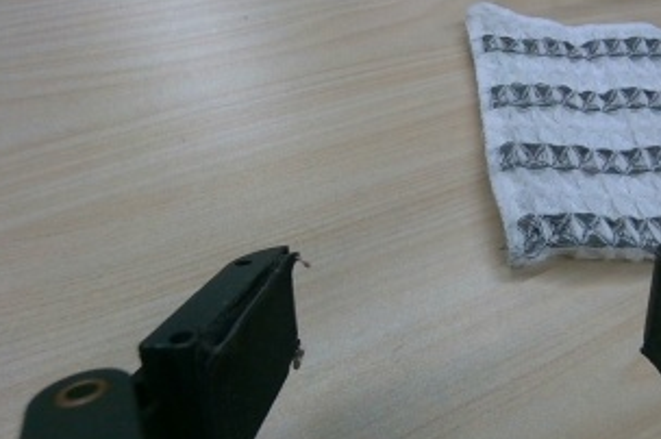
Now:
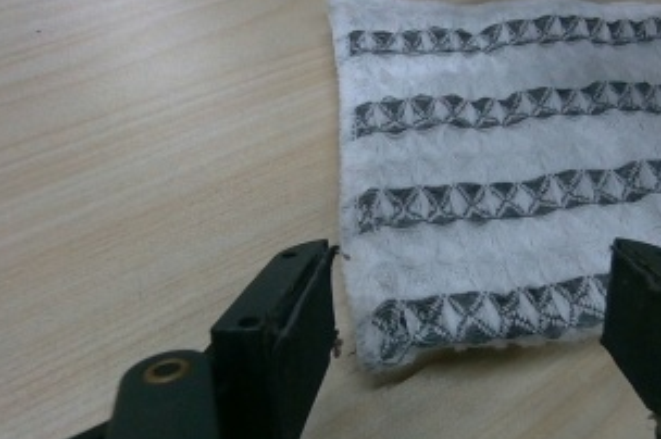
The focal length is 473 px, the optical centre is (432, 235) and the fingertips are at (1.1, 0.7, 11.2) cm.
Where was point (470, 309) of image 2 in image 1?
[590, 225]
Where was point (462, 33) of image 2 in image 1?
[567, 44]
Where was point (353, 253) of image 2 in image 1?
[499, 182]
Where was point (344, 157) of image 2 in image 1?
[485, 120]
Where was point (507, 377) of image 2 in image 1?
[613, 280]
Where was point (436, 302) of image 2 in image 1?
[565, 217]
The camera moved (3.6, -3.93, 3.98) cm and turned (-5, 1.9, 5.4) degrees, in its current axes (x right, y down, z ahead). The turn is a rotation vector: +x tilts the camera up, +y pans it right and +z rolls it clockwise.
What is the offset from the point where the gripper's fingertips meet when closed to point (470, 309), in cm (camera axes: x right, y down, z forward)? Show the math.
Match in image 1: (590, 225)
Lens distortion: small
Without the rotation = (590, 225) rotated by (5, -1.9, -5.4) degrees = (570, 170)
Parallax in y = 170 − 309 = -139 px
Pixels from centre = 170 − 235 = -65 px
Depth = (focal length × move down − pixels from centre × move ahead) / parallax = (473 × (-3.93) − (-65) × 3.98) / (-139) = (-1858.89 − (-258.7)) / (-139) = -1600.19 / (-139) = 11.5 cm
Right of the camera = (x − centre x) × depth / focal length = (470 − 432) × 11.5 / 473 = 0.9 cm
Down from the camera = (y − centre y) × depth / focal length = (309 − 235) × 11.5 / 473 = 1.8 cm
From the fingertips = (right, down, depth) − fingertips = (0.9, 1.8, 11.5) − (1.1, 0.7, 11.2) = (-0.2, 1.1, 0.3) cm
If I closed now, would that point be between the fingertips? maybe
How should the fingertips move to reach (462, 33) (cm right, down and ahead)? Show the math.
Match in image 1: (567, 44)
Lens distortion: small
Without the rotation = (567, 44) rotated by (5, -1.9, -5.4) degrees = (534, -16)
Parallax in x = 534 − 462 = 72 px
Pixels from centre = 534 − 432 = 102 px
Depth = (focal length × move right − pixels from centre × move ahead) / parallax = (473 × 3.6 − 102 × 3.98) / 72 = (1702.8 − 405.96) / 72 = 1296.84 / 72 = 18.0 cm
Right of the camera = (x − centre x) × depth / focal length = (462 − 432) × 18.0 / 473 = 1.1 cm
Down from the camera = (y − centre y) × depth / focal length = (33 − 235) × 18.0 / 473 = -7.7 cm
From the fingertips = (right, down, depth) − fingertips = (1.1, -7.7, 18.0) − (1.1, 0.7, 11.2) = (0.0, -8.4, 6.8) cm
If I closed now, would that point be between the fingertips? no
